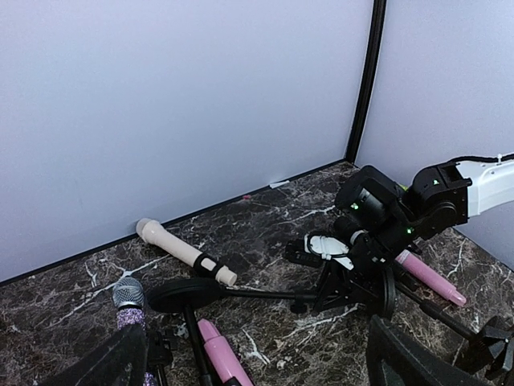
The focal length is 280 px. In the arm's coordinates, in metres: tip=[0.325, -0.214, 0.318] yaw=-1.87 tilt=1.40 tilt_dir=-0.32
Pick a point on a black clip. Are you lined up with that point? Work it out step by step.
Black clip: at (210, 266)
Where the gripper would land if lowered vertically: below the image
Offset right in the image ~ -0.056 m
Offset up in the image ~ 0.262 m
Image right, in the arm's axes = (cos(yaw), sin(yaw)) = (cos(-1.87), sin(-1.87)) = (-0.295, -0.956)
Image up, in the arm's axes = (-sin(yaw), cos(yaw)) = (0.956, -0.295)
Move = offset right * image right + offset up * image up = -0.056 * (-0.295, -0.956) + 0.262 * (0.956, -0.295) = (0.267, -0.024) m
Goal = tip + move = (0.325, -0.214) + (0.267, -0.024) = (0.592, -0.238) m
Distance to move = sqrt(0.267**2 + (-0.024)**2) = 0.268 m
Lined up (within 0.02 m)? 0.268 >= 0.02, so no
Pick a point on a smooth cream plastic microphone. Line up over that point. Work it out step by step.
Smooth cream plastic microphone: at (173, 245)
Where the gripper would land if lowered vertically: below the image
Offset right in the image ~ -0.131 m
Offset up in the image ~ 0.312 m
Image right, in the arm's axes = (cos(yaw), sin(yaw)) = (cos(-1.87), sin(-1.87)) = (-0.295, -0.956)
Image up, in the arm's axes = (-sin(yaw), cos(yaw)) = (0.956, -0.295)
Move = offset right * image right + offset up * image up = -0.131 * (-0.295, -0.956) + 0.312 * (0.956, -0.295) = (0.337, 0.033) m
Goal = tip + move = (0.325, -0.214) + (0.337, 0.033) = (0.662, -0.181) m
Distance to move = sqrt(0.337**2 + 0.033**2) = 0.339 m
Lined up already (within 0.02 m)? 0.339 >= 0.02, so no
